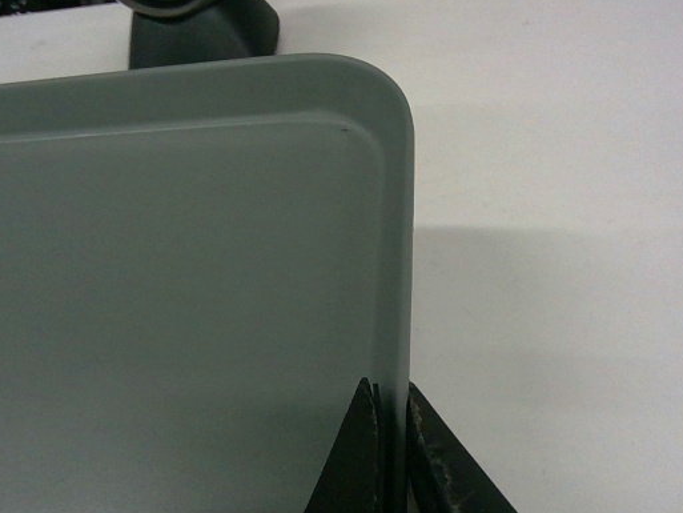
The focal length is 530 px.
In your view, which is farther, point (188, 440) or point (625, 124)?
point (625, 124)

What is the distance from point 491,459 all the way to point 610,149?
0.178m

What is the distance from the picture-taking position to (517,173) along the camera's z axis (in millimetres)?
271

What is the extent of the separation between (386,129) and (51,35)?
49.8 cm

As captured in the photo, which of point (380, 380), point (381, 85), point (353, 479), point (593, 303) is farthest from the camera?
point (593, 303)

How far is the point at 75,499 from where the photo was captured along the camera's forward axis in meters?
0.105

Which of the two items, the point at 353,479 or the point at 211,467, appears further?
the point at 211,467

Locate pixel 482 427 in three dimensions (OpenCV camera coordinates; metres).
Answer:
(0.049, 0.060, 0.185)

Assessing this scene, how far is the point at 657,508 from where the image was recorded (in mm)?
162

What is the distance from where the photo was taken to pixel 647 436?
17.7cm

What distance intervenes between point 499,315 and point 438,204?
69mm

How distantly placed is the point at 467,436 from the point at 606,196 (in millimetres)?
140

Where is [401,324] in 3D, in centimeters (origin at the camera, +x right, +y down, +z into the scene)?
(1.1, 1.3, 10.1)

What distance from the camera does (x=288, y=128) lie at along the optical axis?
160 mm

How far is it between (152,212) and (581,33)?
320 millimetres

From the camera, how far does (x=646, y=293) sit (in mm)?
215

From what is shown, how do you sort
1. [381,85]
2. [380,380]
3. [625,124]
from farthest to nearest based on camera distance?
[625,124], [381,85], [380,380]

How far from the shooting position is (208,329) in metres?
0.124

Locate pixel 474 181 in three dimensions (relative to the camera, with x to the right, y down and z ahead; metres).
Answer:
(0.067, -0.037, 0.270)

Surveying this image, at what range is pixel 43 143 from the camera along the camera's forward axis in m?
0.179

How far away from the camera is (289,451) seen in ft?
0.344

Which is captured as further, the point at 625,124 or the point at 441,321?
the point at 625,124
